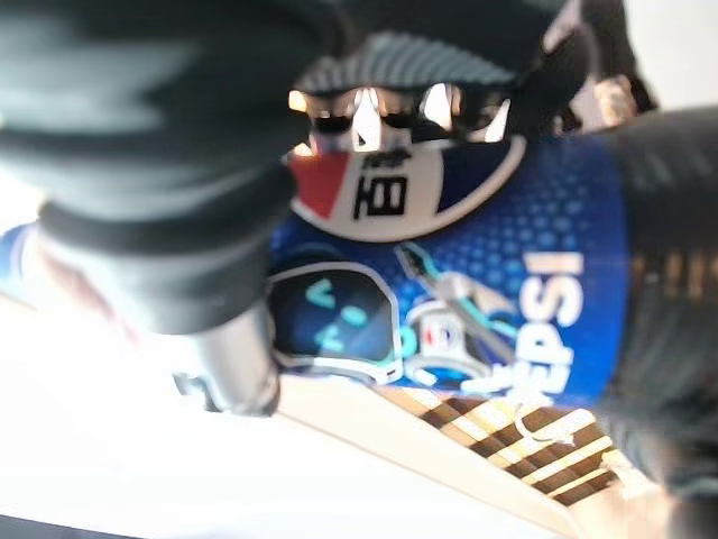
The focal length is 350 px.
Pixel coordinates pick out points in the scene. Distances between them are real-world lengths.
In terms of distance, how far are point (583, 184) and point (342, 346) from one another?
74 mm

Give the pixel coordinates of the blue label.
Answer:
[471,282]

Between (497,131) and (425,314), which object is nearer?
(425,314)

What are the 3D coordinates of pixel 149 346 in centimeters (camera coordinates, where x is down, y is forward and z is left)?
(1.3, 7.5, 4.1)

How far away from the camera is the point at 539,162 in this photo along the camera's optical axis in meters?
0.092

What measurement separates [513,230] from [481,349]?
32 millimetres

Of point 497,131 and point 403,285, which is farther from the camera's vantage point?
point 497,131

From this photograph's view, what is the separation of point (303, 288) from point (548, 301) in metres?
0.063

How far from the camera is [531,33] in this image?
6.9 cm

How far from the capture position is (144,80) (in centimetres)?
4.3

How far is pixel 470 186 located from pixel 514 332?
0.040 meters

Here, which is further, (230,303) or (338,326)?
(338,326)

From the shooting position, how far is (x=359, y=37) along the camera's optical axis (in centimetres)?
6.5

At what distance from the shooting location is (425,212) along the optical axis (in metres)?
0.096

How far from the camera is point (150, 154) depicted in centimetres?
4.8

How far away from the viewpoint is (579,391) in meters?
0.092

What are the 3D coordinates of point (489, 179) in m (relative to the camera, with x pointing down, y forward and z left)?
(-0.028, 0.094, -0.039)

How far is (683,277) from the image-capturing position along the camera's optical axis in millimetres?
78
